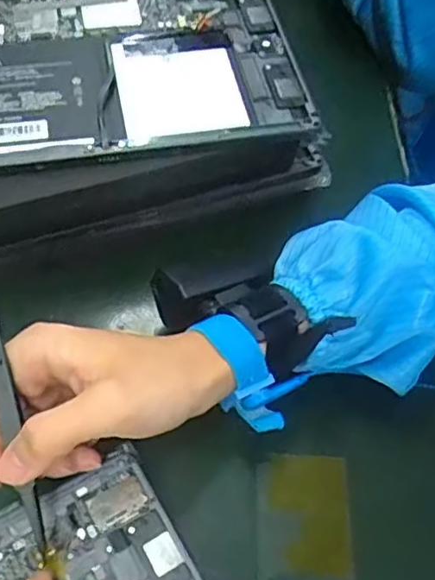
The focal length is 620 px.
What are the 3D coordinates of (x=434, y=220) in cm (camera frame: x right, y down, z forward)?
(12.3, -3.9, 36.5)

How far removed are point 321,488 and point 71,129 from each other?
252 mm

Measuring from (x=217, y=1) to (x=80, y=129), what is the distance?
0.157m

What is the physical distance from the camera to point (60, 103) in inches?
14.77

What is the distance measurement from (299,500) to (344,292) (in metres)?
0.119

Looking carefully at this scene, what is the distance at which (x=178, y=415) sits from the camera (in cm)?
27.7

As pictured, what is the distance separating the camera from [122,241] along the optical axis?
0.403 metres

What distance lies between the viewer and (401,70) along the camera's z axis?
20.78 inches

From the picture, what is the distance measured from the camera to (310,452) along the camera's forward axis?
13.95 inches

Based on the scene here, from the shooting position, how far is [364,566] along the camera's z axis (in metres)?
0.326

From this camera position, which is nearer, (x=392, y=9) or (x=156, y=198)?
(x=156, y=198)

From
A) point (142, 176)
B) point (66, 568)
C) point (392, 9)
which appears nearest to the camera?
point (66, 568)

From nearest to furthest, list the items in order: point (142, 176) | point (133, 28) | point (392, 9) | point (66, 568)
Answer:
point (66, 568), point (142, 176), point (133, 28), point (392, 9)

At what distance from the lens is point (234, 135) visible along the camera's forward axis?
1.202 feet

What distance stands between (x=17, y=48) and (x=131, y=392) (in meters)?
0.265

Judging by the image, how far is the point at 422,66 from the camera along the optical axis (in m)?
0.513

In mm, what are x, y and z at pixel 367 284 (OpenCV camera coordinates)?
(77, -3, 327)

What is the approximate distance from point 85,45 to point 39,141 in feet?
0.305

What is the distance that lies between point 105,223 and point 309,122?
138 mm

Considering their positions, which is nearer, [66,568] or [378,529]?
[66,568]

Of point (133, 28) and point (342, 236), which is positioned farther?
point (133, 28)

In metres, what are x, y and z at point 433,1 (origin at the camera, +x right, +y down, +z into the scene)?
(0.156, -0.209, 0.473)

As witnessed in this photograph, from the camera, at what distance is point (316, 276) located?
1.098 feet
